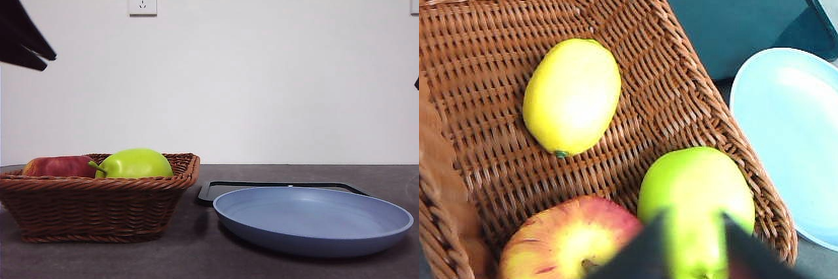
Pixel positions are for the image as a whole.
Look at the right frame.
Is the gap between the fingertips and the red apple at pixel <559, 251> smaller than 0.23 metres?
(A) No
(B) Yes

(B)

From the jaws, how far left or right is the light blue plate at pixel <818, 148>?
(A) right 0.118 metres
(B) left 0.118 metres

(A)

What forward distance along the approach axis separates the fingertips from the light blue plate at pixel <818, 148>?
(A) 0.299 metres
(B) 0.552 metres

(A)

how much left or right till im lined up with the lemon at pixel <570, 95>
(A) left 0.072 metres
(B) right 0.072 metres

(A)

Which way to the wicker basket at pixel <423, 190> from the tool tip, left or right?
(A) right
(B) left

(B)

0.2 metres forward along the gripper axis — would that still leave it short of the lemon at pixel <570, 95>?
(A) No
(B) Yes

(A)

